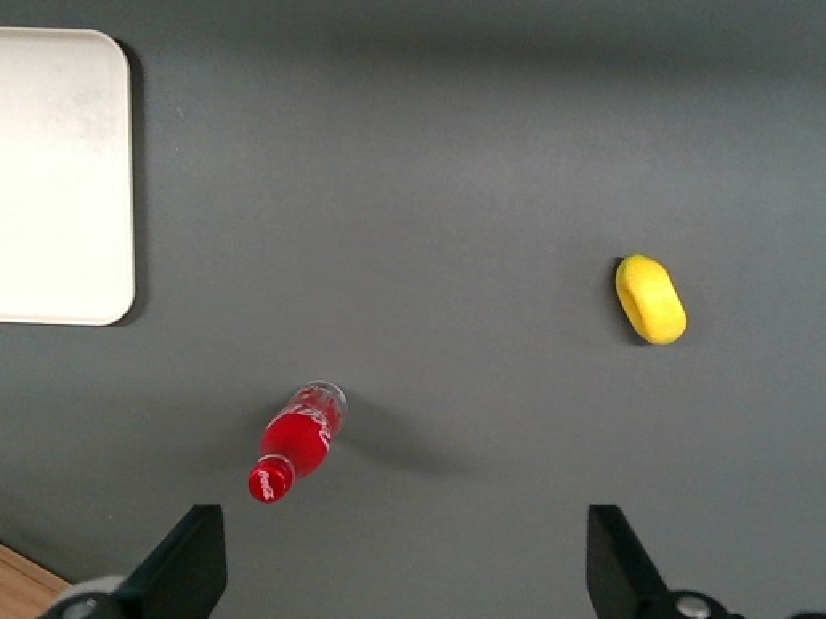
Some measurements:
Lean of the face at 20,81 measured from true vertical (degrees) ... 90 deg
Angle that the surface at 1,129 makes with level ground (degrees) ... 0 deg
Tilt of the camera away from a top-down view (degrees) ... 7 deg
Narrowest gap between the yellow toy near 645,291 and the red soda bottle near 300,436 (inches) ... 10.6 inches
